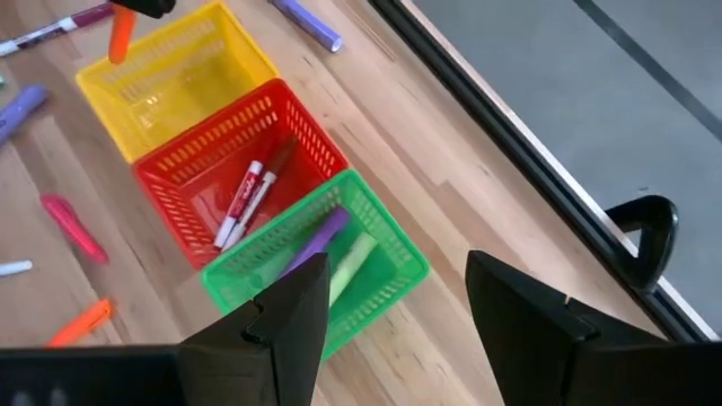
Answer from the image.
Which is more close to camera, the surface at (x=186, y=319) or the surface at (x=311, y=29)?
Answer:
The surface at (x=186, y=319).
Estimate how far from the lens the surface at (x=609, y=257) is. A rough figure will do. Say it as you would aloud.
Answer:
Thirty-six centimetres.
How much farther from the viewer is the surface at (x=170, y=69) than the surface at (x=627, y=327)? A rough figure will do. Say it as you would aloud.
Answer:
Thirty-one centimetres.
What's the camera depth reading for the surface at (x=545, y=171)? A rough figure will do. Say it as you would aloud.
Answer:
Thirty-eight centimetres.
